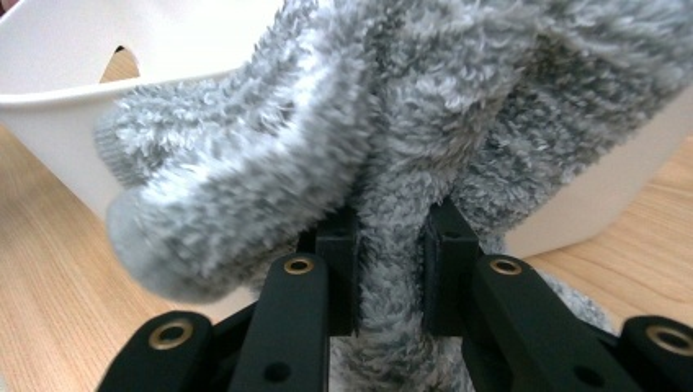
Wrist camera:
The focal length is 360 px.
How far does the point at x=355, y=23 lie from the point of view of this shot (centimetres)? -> The point at x=355, y=23 sits about 7.2 centimetres away.
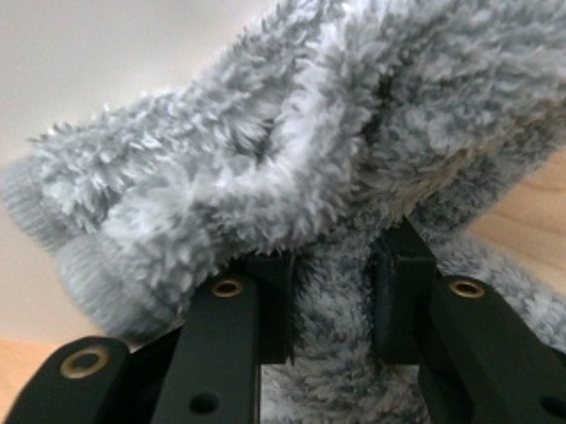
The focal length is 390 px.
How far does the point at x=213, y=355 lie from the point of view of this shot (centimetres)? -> The point at x=213, y=355 sits about 5.5 centimetres away.
